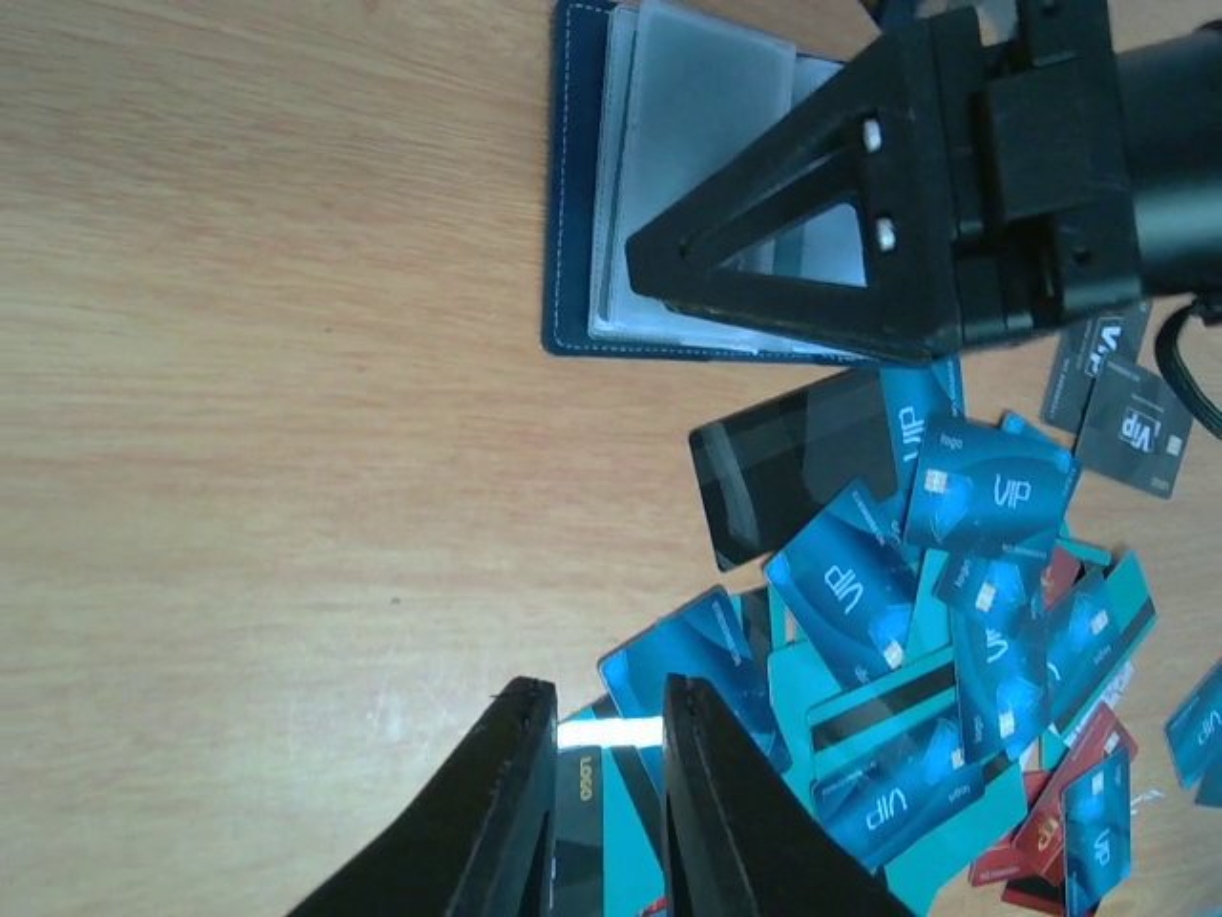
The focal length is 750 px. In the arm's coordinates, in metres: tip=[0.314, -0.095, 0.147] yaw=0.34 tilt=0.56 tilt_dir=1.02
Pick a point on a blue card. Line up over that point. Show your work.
Blue card: at (846, 581)
Spot straight below the gripper: (407, 519)
Offset right in the picture ≈ 0.166 m
Offset up in the picture ≈ -0.037 m
Picture right, in the arm's axes = (cos(yaw), sin(yaw)) = (cos(0.34), sin(0.34)) = (0.943, 0.333)
Picture up, in the arm's axes = (-sin(yaw), cos(yaw)) = (-0.333, 0.943)
Move = offset right × picture right + offset up × picture up = 0.166 × (0.943, 0.333) + (-0.037) × (-0.333, 0.943) = (0.169, 0.020) m
Goal = tip + move = (0.314, -0.095) + (0.169, 0.020) = (0.483, -0.075) m
Distance to move = √(0.169² + 0.020²) = 0.170 m
Lined up already (within 0.02 m)? 0.170 ≥ 0.02, so no
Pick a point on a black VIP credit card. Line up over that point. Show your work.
Black VIP credit card: at (1104, 335)
Spot straight below the gripper: (407, 519)
Offset right in the picture ≈ 0.307 m
Offset up in the picture ≈ 0.062 m
Picture right, in the arm's axes = (cos(yaw), sin(yaw)) = (cos(0.34), sin(0.34)) = (0.943, 0.333)
Picture up, in the arm's axes = (-sin(yaw), cos(yaw)) = (-0.333, 0.943)
Move = offset right × picture right + offset up × picture up = 0.307 × (0.943, 0.333) + 0.062 × (-0.333, 0.943) = (0.269, 0.161) m
Goal = tip + move = (0.314, -0.095) + (0.269, 0.161) = (0.583, 0.066) m
Distance to move = √(0.269² + 0.161²) = 0.313 m
Lined up already (within 0.02 m)? 0.313 ≥ 0.02, so no
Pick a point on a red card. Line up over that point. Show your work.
Red card: at (1041, 835)
Spot straight below the gripper: (407, 519)
Offset right in the picture ≈ 0.302 m
Offset up in the picture ≈ -0.181 m
Picture right, in the arm's axes = (cos(yaw), sin(yaw)) = (cos(0.34), sin(0.34)) = (0.943, 0.333)
Picture up, in the arm's axes = (-sin(yaw), cos(yaw)) = (-0.333, 0.943)
Move = offset right × picture right + offset up × picture up = 0.302 × (0.943, 0.333) + (-0.181) × (-0.333, 0.943) = (0.345, -0.070) m
Goal = tip + move = (0.314, -0.095) + (0.345, -0.070) = (0.659, -0.165) m
Distance to move = √(0.345² + (-0.070)²) = 0.352 m
Lined up already (within 0.02 m)? 0.352 ≥ 0.02, so no
